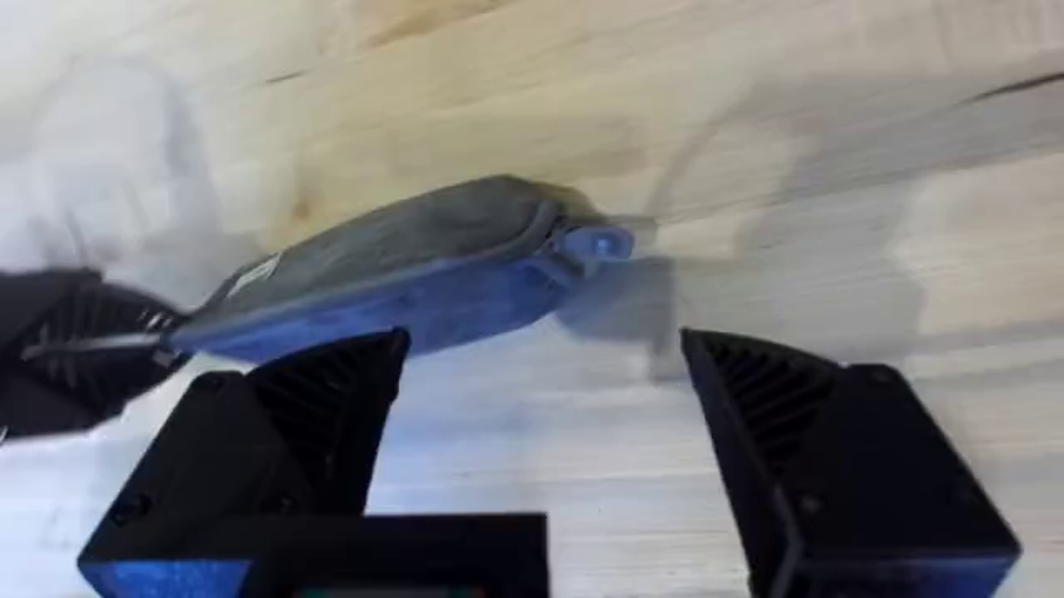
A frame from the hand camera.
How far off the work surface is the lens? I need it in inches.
~13.6 in
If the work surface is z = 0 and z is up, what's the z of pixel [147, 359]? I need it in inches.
~4.0 in
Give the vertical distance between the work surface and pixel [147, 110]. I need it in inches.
~0.0 in
